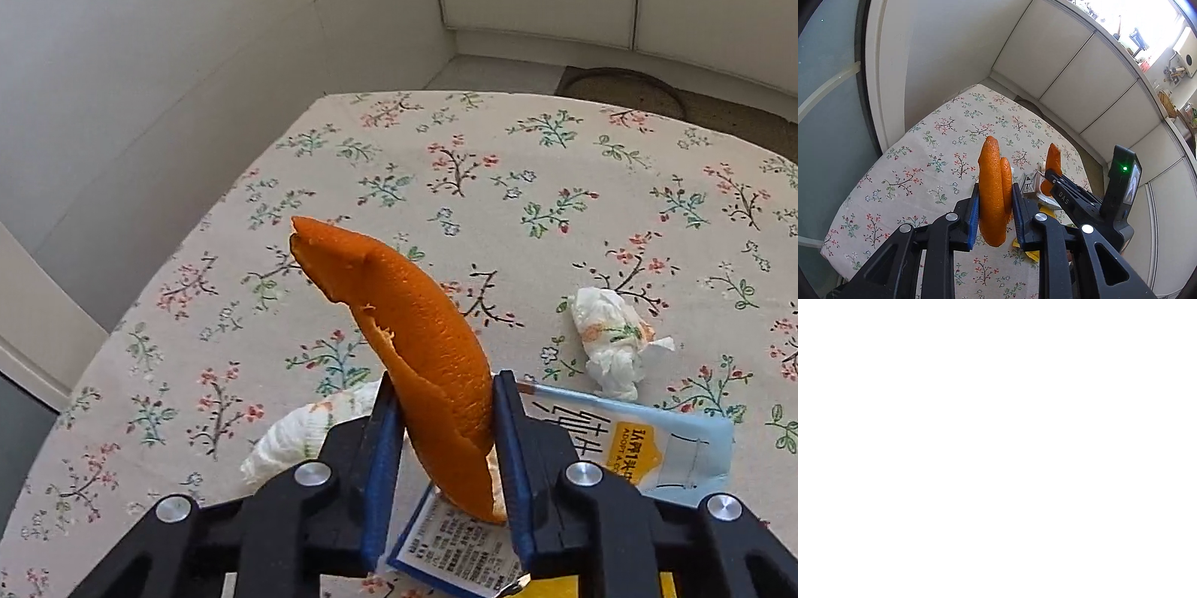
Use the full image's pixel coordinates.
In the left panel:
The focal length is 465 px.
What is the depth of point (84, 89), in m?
0.307
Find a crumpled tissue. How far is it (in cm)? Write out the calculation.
Position in the image: (612, 337)
Opposite edges: (586, 370), (635, 310)
Apparent size = √((635 − 586)² + (370 − 310)²) = 77 px
Real size ≈ 3.6 cm
Depth = focal length × real size ÷ apparent size = 465 × 3.6 ÷ 77 = 21.7 cm
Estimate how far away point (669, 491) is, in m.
0.155
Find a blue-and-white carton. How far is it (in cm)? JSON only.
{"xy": [668, 446], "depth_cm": 15.9}
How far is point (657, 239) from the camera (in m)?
0.260
